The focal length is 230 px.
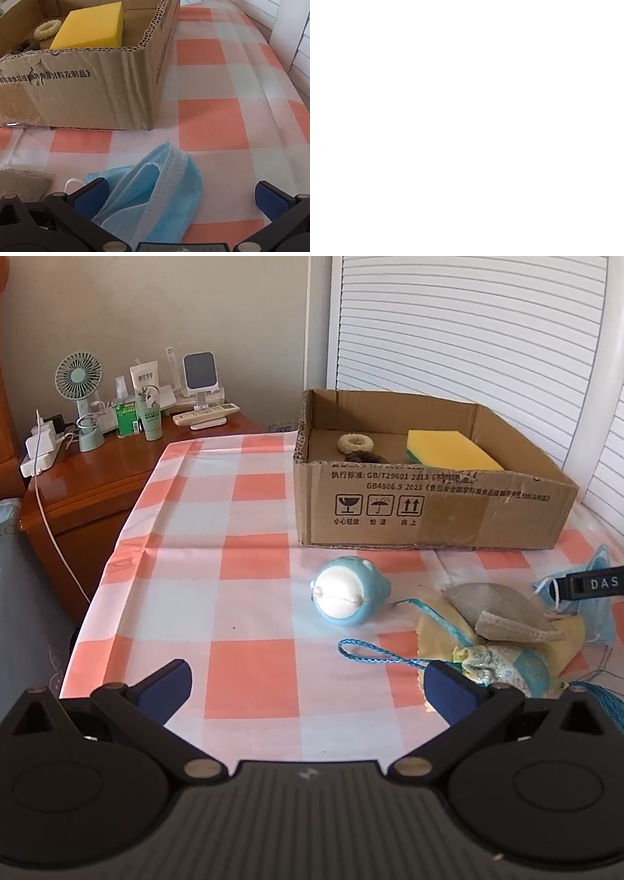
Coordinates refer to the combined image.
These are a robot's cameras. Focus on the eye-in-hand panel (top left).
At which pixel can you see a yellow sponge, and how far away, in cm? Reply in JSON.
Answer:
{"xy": [90, 26], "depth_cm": 21.8}

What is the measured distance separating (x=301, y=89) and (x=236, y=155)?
188mm

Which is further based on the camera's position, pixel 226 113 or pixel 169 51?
pixel 169 51

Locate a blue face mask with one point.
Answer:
[156, 194]

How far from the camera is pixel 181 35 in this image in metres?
0.285

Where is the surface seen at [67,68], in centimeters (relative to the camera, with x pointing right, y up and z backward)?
(-5.8, 3.7, -13.8)

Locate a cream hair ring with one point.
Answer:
(48, 28)

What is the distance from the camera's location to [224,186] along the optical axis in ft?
0.490

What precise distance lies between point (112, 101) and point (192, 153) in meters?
0.071

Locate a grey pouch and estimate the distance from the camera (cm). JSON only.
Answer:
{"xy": [4, 188], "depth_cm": 13.4}

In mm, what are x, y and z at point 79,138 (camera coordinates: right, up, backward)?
(-65, -11, -189)

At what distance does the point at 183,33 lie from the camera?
0.943 feet

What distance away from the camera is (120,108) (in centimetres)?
16.2

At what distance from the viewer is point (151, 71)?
0.146m

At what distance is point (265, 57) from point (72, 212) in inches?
10.42

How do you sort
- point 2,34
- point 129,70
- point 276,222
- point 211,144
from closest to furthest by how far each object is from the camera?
point 276,222
point 129,70
point 211,144
point 2,34

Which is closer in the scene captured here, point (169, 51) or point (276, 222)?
point (276, 222)

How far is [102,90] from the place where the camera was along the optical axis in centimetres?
14.9

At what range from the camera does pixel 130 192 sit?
0.390 ft

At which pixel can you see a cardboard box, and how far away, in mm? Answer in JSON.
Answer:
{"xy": [68, 90], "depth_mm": 153}

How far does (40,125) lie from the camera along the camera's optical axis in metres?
0.193

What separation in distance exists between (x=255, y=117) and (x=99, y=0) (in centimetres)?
30.4
